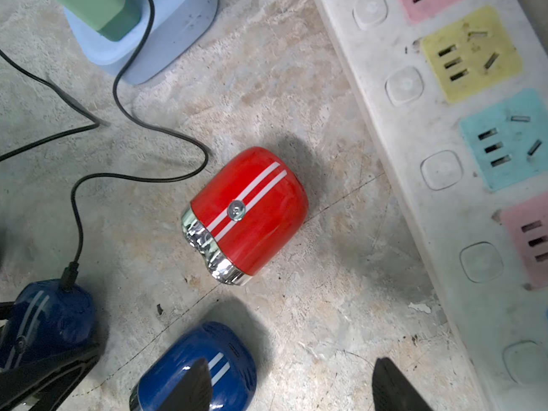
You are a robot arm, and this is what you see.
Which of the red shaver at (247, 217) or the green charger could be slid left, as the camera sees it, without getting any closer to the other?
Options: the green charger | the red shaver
the green charger
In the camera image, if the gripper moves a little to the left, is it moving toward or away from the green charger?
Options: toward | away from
toward
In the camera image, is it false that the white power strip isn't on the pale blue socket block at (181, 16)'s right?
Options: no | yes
yes
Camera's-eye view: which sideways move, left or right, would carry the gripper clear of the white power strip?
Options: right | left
left
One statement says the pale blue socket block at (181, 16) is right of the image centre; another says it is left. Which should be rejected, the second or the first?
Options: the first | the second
the first
